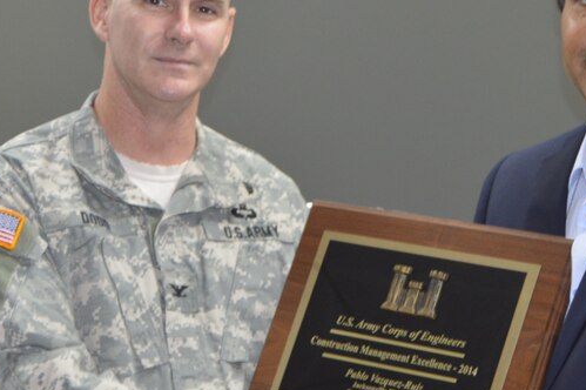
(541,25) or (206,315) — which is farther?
(541,25)

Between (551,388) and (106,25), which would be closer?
(551,388)

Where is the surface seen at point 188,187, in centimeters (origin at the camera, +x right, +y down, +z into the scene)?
(-18, -1, 247)

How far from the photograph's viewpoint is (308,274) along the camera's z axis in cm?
219

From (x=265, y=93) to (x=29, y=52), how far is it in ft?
2.13

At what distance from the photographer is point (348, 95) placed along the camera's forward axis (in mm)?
3557

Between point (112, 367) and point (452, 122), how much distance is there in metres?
1.42

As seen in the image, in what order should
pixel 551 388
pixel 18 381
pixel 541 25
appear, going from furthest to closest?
pixel 541 25 > pixel 18 381 > pixel 551 388

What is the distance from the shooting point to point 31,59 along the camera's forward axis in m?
3.76

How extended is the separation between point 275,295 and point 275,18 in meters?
1.29

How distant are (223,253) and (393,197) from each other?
1.15 metres

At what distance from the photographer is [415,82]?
350 cm

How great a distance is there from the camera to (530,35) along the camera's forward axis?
3441 millimetres

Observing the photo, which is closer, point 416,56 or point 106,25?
point 106,25

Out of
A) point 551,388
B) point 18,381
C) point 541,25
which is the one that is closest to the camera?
point 551,388

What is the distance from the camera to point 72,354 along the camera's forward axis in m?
2.28

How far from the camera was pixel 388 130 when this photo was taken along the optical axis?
353 cm

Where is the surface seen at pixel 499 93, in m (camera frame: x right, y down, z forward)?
(0.51, -0.25, 3.46)

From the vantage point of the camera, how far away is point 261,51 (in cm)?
362

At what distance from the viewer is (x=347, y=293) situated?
2141 millimetres

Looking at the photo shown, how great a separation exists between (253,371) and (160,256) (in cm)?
25

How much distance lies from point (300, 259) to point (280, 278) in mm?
292

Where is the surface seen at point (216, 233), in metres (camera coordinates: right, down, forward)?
(-0.13, 0.07, 2.46)
